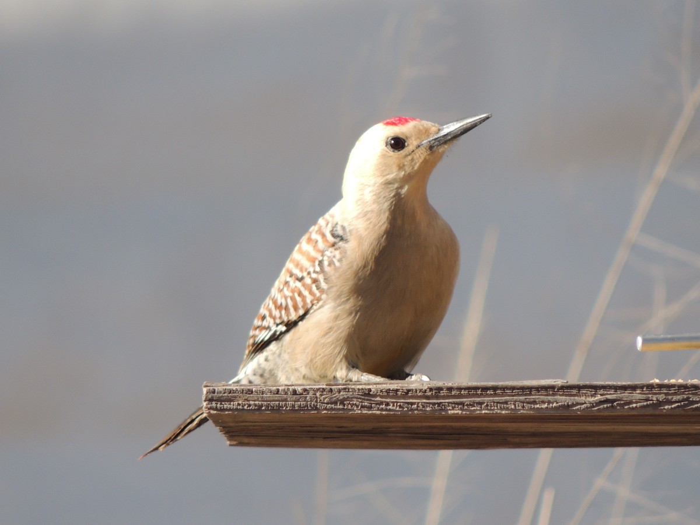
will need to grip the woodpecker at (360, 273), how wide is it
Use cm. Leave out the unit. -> 7.3
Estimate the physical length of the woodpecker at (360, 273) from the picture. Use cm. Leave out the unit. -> 22.0
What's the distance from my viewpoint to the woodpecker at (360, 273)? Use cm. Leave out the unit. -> 61.7
